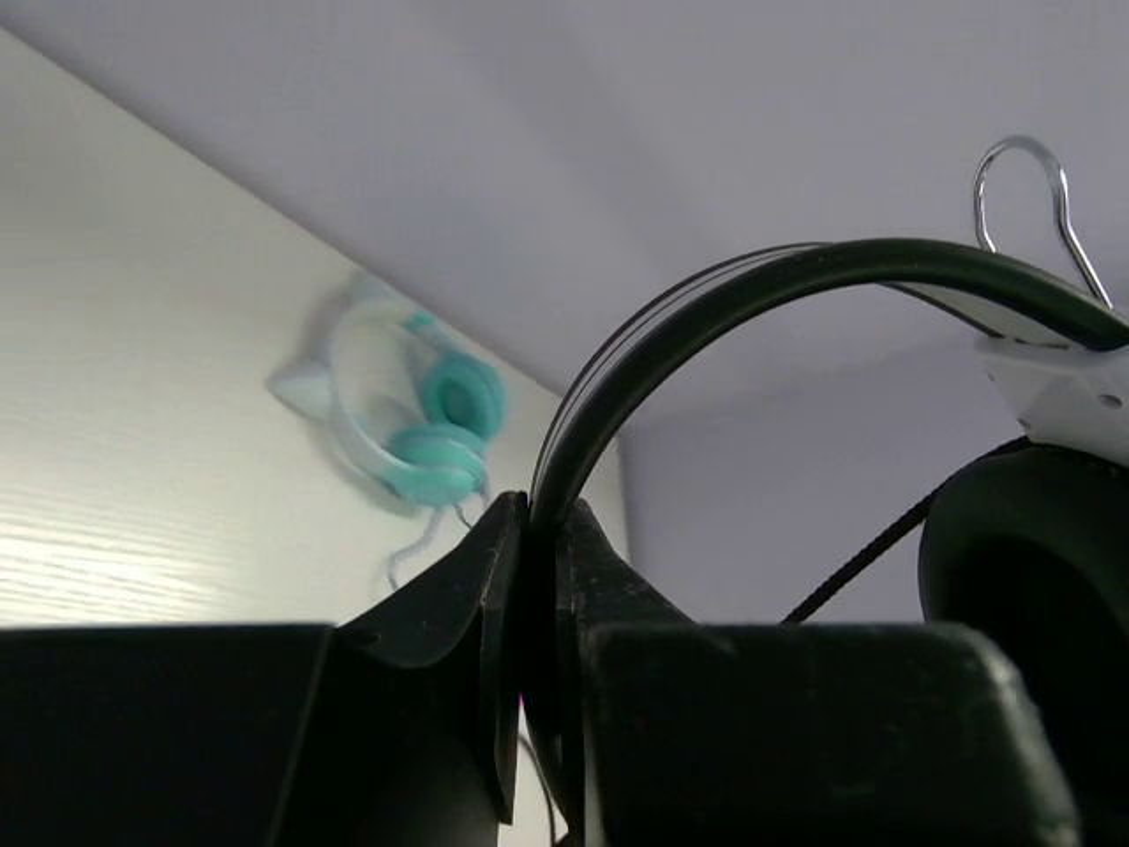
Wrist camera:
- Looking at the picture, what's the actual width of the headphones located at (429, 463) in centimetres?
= 17.1
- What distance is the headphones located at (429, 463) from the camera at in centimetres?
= 56.7
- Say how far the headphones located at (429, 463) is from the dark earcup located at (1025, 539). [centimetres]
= 46.9
